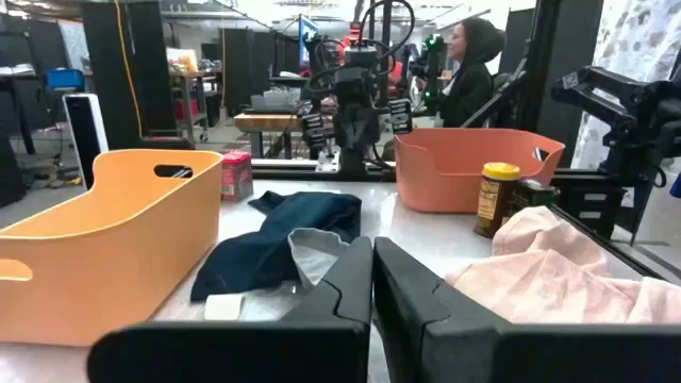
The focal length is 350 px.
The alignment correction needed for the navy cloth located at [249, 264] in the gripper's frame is 0.12 meters left and 0.16 meters down.
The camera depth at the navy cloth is 0.41 meters.
